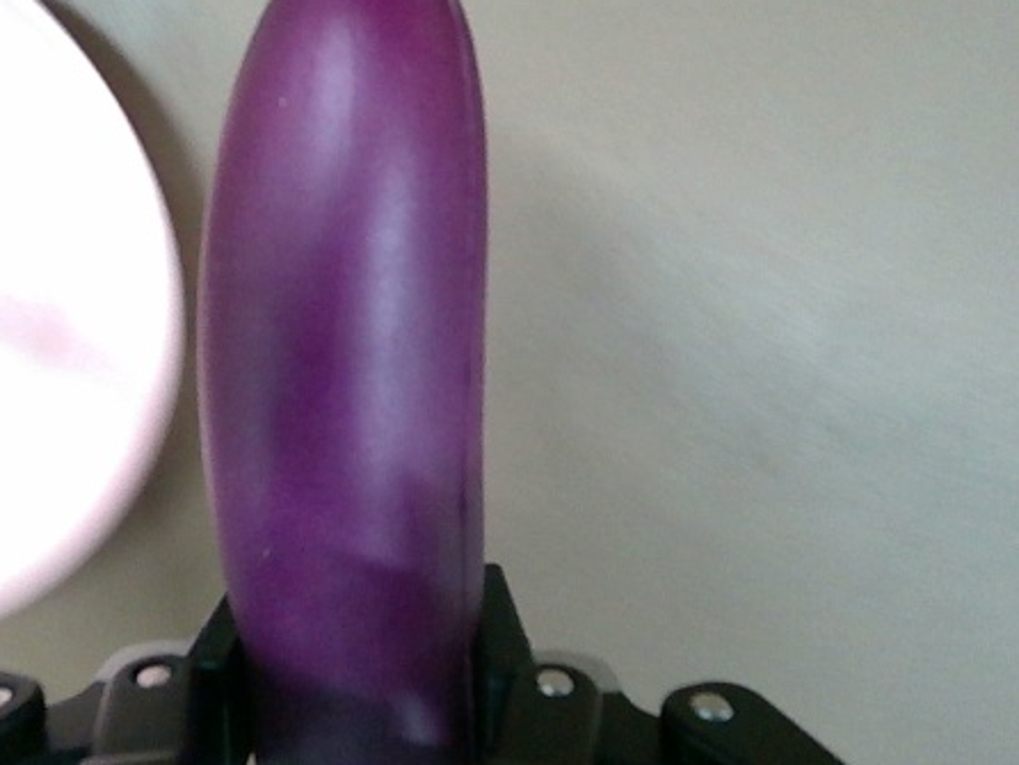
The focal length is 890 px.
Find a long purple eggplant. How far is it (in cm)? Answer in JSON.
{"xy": [346, 213], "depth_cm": 10.2}
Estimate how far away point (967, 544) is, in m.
0.290
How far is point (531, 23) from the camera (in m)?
0.248
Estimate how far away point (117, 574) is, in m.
0.274
